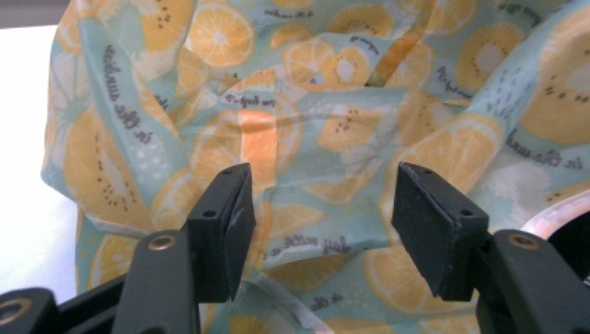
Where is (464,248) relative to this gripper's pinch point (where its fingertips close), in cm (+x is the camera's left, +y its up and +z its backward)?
(-2.9, -1.1, 4.4)

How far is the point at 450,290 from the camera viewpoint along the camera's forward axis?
7.3cm

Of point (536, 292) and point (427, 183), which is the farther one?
point (427, 183)

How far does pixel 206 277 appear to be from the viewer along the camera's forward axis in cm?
7.0

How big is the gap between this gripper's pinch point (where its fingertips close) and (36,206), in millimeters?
194

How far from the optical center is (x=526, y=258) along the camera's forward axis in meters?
0.06

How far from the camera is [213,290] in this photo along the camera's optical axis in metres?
0.07

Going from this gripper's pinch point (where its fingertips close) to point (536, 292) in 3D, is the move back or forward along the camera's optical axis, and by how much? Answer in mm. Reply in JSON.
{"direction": "back", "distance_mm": 64}

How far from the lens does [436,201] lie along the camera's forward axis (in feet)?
0.25

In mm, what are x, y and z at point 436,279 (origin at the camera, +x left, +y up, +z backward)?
(-35, -28, -75)

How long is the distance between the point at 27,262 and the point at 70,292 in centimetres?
3.3

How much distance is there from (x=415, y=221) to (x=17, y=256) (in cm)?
21.0

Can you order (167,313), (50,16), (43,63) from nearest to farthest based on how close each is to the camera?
(167,313)
(43,63)
(50,16)

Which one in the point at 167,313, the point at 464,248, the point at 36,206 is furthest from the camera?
the point at 36,206

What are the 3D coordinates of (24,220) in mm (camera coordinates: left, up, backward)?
(167, -33, -185)

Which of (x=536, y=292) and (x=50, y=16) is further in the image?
(x=50, y=16)

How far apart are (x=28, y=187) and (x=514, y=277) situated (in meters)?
0.27

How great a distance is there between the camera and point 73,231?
18.6cm

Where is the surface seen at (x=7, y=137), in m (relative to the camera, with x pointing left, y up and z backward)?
(0.221, 0.023, -0.230)

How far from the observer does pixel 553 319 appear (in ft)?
0.15

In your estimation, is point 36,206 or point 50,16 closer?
point 36,206

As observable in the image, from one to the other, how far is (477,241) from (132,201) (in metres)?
0.09

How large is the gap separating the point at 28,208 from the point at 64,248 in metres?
0.04

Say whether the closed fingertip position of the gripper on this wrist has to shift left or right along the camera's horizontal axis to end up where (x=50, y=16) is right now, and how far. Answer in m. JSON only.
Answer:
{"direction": "left", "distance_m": 0.990}

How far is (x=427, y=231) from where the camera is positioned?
0.08 metres

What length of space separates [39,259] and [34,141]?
11.2 cm

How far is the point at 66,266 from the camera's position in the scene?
0.558 feet
